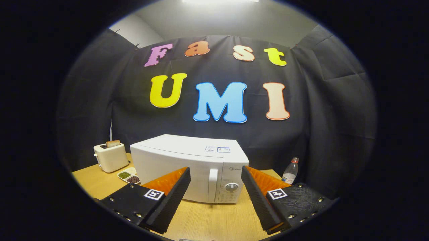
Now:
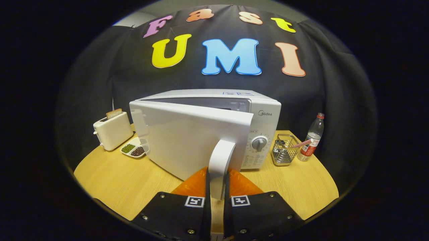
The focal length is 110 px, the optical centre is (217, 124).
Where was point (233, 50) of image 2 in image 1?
[222, 97]
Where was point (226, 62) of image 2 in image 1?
[215, 109]
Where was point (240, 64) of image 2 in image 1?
[227, 112]
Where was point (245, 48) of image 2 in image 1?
[233, 94]
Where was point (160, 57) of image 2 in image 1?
[158, 96]
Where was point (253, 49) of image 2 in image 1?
[241, 95]
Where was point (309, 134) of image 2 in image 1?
[284, 175]
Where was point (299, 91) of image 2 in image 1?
[282, 133]
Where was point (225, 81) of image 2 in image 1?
[213, 128]
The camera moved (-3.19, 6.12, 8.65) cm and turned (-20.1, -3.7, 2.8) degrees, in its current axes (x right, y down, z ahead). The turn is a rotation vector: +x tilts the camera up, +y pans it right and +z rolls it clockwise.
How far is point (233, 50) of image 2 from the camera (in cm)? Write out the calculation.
Same point in image 1: (222, 97)
Lens distortion: too large to triangulate
Estimated depth ≈ 50.1 cm
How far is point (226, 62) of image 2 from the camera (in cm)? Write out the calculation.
Same point in image 1: (215, 109)
Lens distortion: too large to triangulate
Estimated depth ≈ 54.0 cm
